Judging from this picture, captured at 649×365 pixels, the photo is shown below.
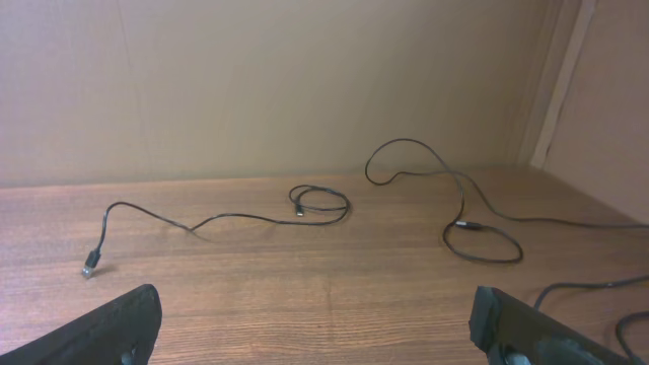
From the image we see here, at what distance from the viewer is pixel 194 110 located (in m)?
0.576

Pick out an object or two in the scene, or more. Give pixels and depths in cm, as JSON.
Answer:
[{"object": "wall", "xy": [254, 91], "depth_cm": 57.5}]

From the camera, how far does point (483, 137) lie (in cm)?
66.6

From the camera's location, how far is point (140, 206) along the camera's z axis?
0.528m

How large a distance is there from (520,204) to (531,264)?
0.549 feet

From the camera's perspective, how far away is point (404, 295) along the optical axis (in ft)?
1.164

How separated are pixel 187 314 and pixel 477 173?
0.570 metres

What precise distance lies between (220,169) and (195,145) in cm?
6.4

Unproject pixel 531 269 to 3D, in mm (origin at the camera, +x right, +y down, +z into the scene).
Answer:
(255, 106, 395)

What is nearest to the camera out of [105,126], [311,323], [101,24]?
[311,323]

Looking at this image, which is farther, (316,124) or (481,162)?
(481,162)

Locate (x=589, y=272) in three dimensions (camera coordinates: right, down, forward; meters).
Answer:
(0.322, 0.108, 0.390)

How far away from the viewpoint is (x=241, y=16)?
20.57 inches

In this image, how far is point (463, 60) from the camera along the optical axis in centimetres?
59.5

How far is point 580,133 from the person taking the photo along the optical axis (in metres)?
0.594

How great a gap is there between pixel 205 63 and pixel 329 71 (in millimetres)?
209

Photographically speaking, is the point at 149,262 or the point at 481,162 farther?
the point at 481,162

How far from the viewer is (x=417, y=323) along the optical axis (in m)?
0.320
